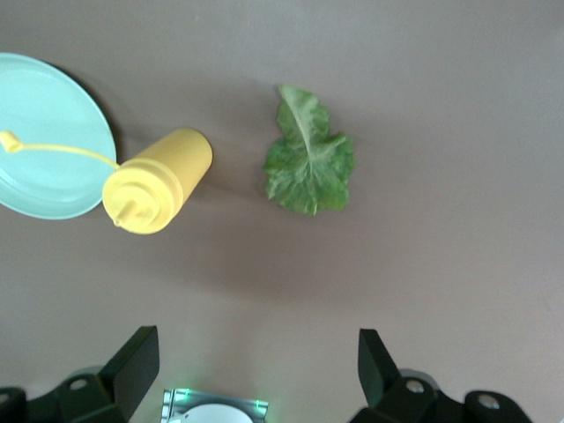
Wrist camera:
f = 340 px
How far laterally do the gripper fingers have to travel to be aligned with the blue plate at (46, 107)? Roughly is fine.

left 11 in

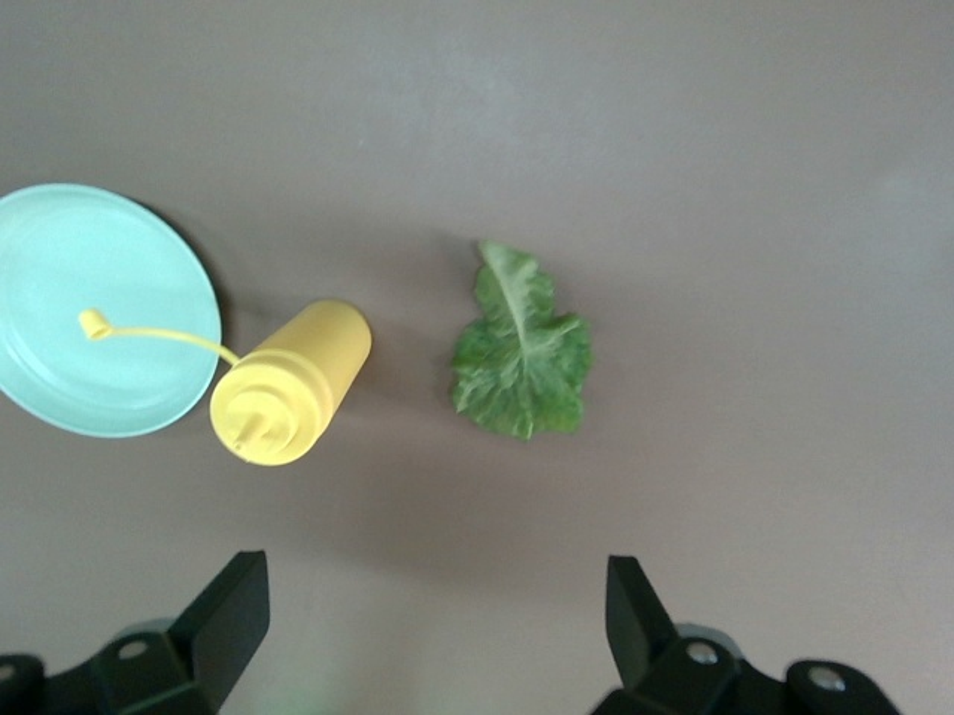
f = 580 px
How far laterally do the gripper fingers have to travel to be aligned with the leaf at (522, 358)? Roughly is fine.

right 2 in

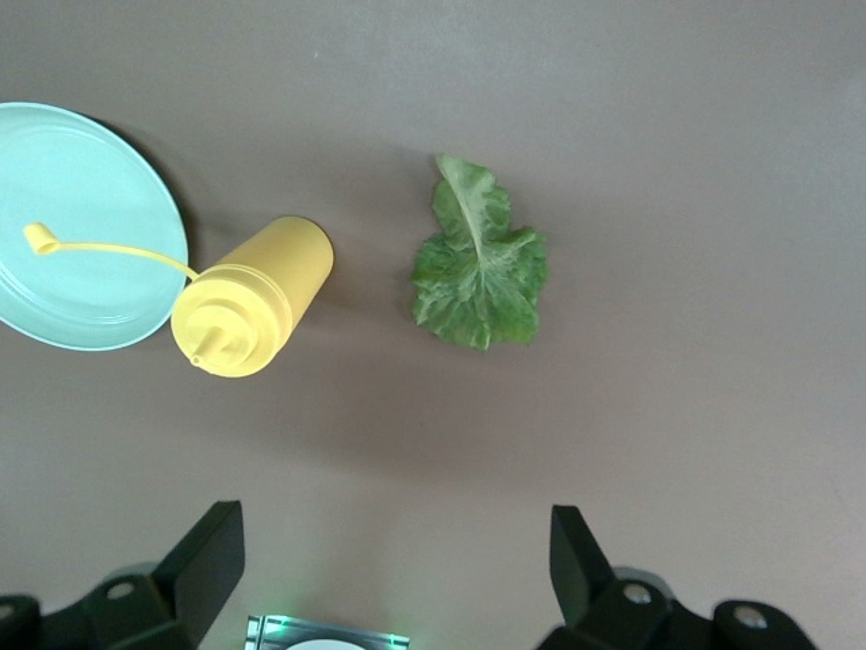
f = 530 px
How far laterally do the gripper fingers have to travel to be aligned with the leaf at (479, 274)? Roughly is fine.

right 2 in

